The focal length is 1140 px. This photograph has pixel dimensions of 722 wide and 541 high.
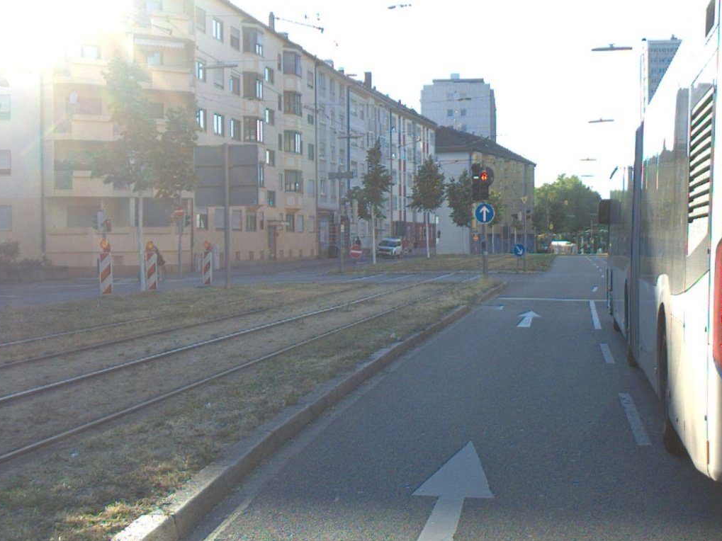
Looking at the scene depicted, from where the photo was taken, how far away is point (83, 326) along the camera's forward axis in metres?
21.5

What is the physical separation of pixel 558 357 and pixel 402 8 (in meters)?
9.29

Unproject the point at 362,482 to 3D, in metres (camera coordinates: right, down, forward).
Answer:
(0.01, 1.29, 7.38)

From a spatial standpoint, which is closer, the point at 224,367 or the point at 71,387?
the point at 71,387

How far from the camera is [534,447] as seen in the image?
8.55 meters

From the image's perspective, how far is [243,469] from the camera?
7398 millimetres

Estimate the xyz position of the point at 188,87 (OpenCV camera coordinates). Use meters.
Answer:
(-9.40, -9.53, 63.03)

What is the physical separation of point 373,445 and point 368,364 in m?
4.22

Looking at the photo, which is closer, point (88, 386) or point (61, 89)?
point (88, 386)

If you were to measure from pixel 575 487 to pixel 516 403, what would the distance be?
372 centimetres

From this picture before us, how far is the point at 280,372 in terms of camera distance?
489 inches

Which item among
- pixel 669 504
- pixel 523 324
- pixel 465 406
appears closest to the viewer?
pixel 669 504

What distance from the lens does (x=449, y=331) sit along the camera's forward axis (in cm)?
1974

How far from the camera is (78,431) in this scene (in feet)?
30.1

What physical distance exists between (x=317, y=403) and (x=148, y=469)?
304cm

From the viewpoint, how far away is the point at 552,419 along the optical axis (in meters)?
9.84

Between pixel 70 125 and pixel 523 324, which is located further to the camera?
pixel 70 125

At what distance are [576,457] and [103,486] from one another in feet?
11.1

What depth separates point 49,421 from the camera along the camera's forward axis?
9977mm

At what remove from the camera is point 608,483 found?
7.37 meters

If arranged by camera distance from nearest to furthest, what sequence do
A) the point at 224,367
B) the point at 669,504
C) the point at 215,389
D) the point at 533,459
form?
the point at 669,504 → the point at 533,459 → the point at 215,389 → the point at 224,367

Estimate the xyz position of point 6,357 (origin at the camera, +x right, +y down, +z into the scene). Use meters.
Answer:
(-4.79, 1.11, 15.84)

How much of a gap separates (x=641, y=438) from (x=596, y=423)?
100 cm
